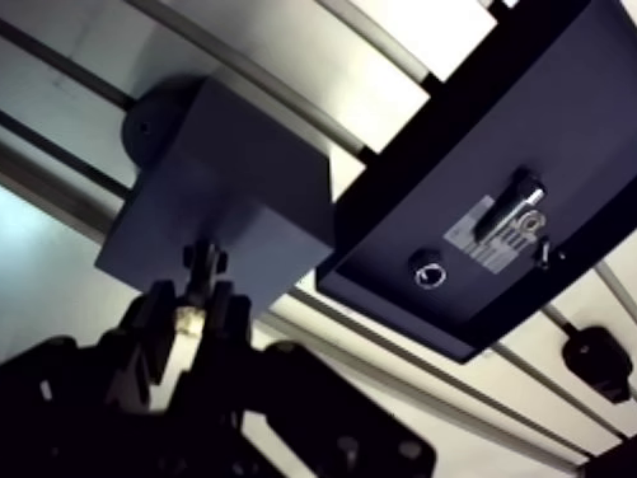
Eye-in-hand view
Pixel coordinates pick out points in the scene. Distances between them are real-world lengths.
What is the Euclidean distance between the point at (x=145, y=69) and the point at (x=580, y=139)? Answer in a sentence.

That's roughly 8.8 inches.

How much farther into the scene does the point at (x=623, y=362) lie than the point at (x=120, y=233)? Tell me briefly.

6.4 inches, approximately.

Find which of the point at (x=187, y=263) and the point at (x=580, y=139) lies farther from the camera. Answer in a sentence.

The point at (x=580, y=139) is more distant.

